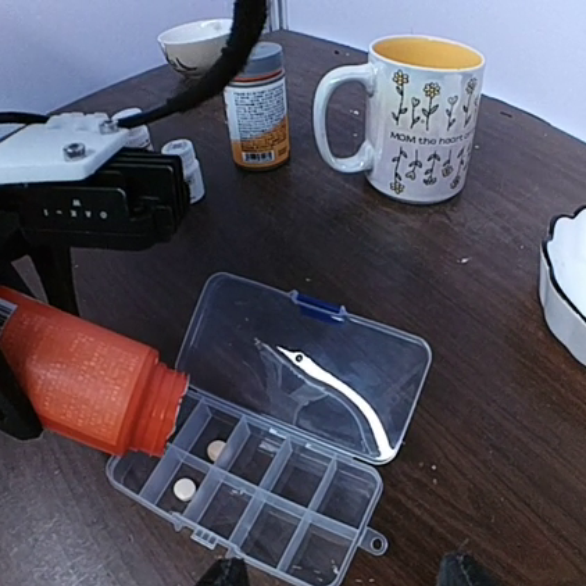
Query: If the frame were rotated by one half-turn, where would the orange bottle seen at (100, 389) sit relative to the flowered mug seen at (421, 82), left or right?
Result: right
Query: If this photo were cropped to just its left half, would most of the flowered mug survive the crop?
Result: no
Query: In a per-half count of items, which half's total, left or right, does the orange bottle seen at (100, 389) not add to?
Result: right
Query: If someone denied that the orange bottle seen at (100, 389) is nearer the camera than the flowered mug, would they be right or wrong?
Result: wrong
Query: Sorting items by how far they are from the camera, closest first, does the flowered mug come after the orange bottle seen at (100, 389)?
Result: yes
